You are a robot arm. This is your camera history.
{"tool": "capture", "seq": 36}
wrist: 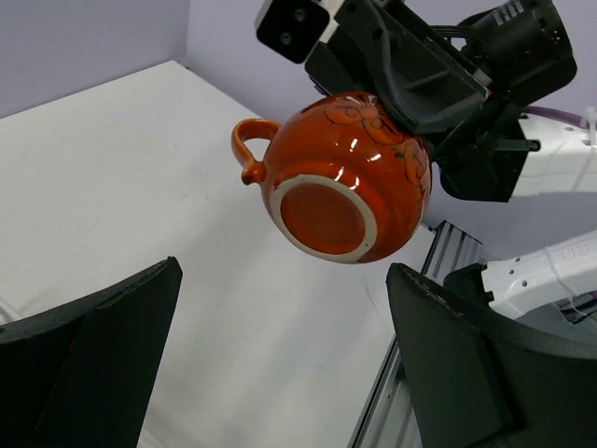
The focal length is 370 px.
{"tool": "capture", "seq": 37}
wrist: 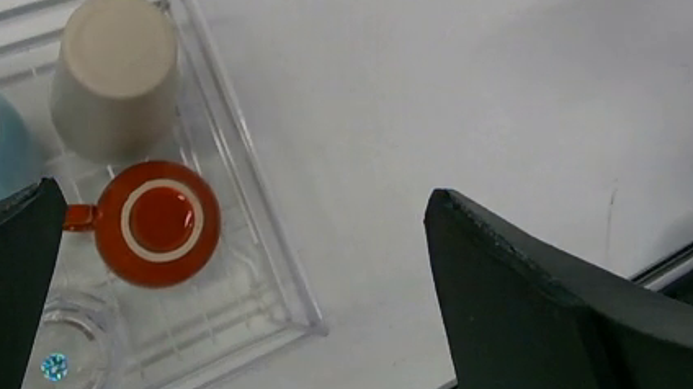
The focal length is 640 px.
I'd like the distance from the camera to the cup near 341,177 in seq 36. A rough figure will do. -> Roughly 14 centimeters.
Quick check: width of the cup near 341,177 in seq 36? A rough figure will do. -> Roughly 8 centimeters.
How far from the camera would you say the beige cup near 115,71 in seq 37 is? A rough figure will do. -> About 34 centimeters from the camera.
